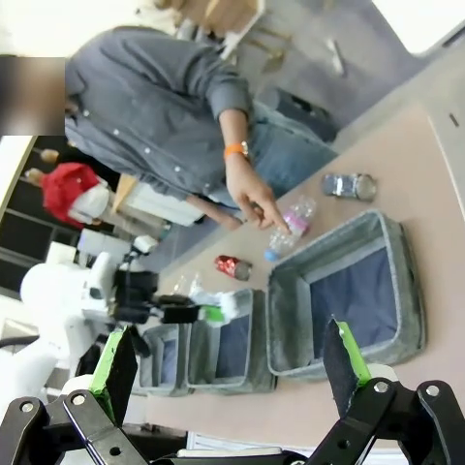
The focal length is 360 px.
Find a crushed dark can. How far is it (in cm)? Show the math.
Pixel: (350, 187)
Endpoints: (349, 174), (349, 199)
Size in the image = 199 - 174 = 25 px
True size ≈ 4.7 cm
Depth = focal length * true size / size in the image = 360 * 4.7 / 25 = 67.7 cm
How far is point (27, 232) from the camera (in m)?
6.023
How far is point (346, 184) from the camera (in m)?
0.635
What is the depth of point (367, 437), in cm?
7.2
